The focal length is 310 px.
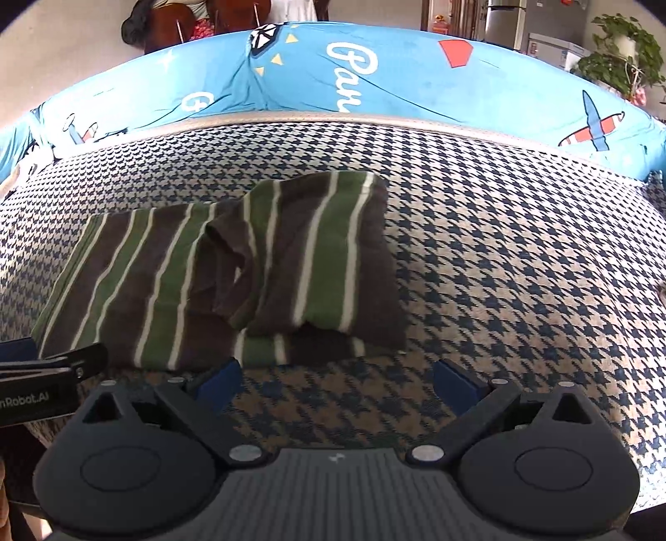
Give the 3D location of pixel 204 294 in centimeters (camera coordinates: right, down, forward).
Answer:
(-10.0, 0.4, 22.2)

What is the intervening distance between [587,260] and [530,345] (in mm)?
147

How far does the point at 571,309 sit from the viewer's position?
211mm

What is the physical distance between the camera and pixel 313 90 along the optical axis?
1.421ft

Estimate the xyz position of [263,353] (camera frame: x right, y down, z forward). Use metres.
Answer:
(-0.045, 0.040, 0.189)

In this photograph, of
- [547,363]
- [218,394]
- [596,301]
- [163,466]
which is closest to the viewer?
[163,466]

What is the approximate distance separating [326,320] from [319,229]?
68mm

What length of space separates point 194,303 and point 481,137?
463 mm

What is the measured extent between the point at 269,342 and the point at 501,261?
0.21 metres

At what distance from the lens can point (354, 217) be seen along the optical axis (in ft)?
0.73

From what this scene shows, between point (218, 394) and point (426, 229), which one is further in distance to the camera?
point (426, 229)

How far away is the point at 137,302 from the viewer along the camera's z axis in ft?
0.70

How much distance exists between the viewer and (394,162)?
0.35 m

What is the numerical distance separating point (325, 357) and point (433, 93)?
0.45 meters

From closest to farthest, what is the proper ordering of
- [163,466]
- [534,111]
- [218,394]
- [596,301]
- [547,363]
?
[163,466] → [218,394] → [547,363] → [596,301] → [534,111]

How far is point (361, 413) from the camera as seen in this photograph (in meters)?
0.17

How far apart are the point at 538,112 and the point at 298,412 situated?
22.60 inches

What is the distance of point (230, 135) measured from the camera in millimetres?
415

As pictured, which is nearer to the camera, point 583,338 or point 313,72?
point 583,338

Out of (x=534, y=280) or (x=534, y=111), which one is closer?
(x=534, y=280)

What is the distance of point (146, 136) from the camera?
466 mm

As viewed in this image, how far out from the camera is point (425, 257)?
0.25 m

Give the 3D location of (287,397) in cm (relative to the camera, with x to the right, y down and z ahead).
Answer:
(-2.9, 6.4, 17.5)
